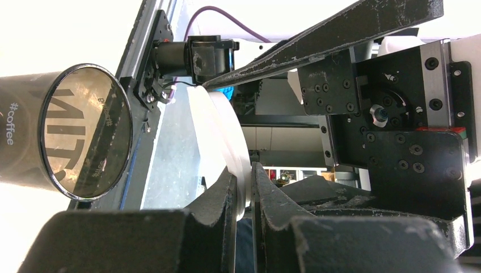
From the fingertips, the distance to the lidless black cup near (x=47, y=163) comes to 10.3 cm.
